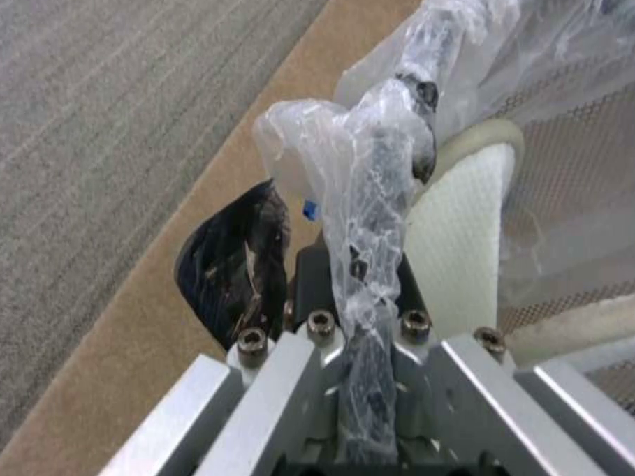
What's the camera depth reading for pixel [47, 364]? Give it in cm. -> 37.8cm
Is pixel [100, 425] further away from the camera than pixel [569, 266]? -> yep
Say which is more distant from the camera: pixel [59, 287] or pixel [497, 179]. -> pixel [59, 287]
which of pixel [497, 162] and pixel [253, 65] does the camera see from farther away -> pixel [253, 65]
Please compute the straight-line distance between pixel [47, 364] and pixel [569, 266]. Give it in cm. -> 50.2cm
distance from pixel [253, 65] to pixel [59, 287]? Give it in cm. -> 44.1cm
